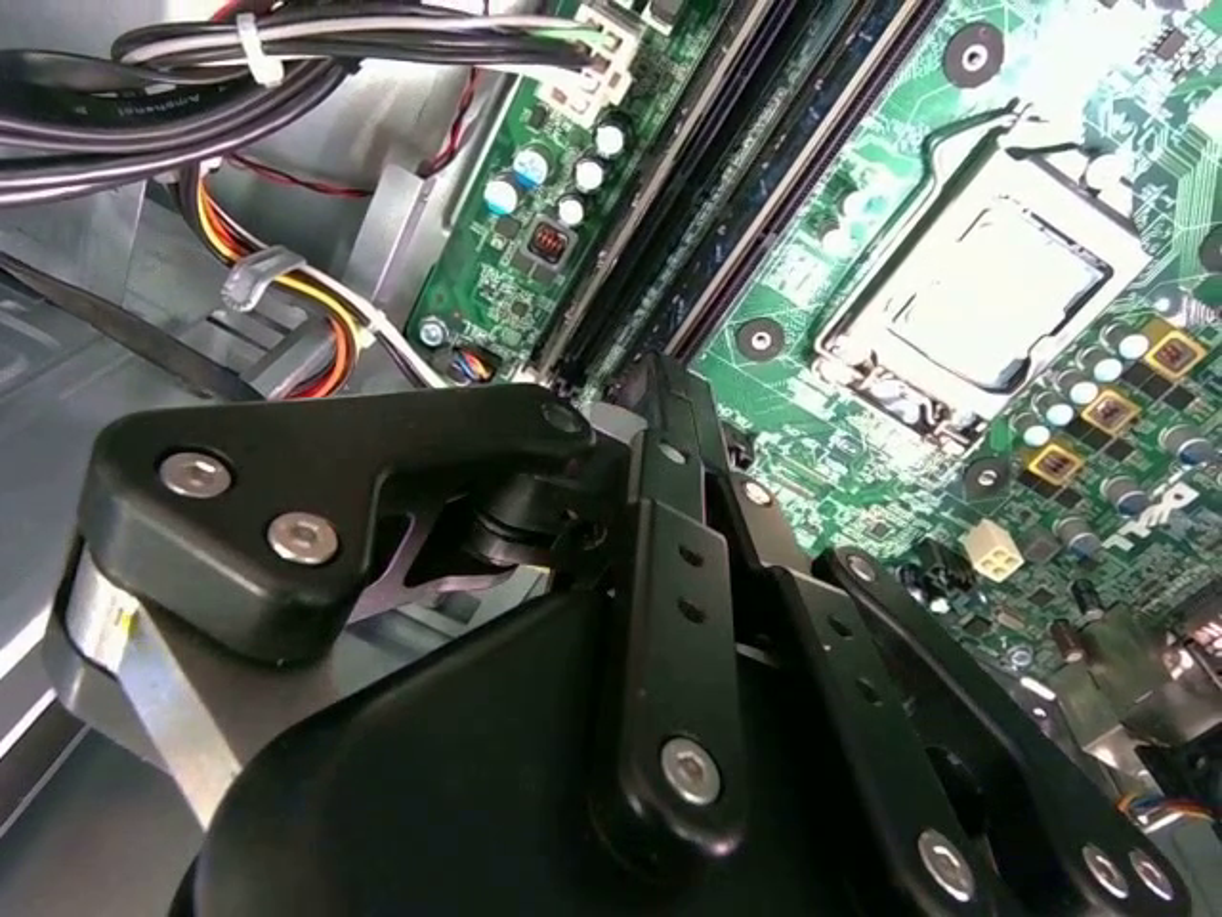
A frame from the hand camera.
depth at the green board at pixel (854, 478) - 21 centimetres
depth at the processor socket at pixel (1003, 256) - 17 centimetres
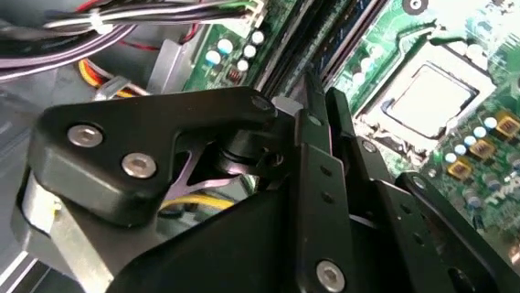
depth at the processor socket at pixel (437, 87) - 19 centimetres
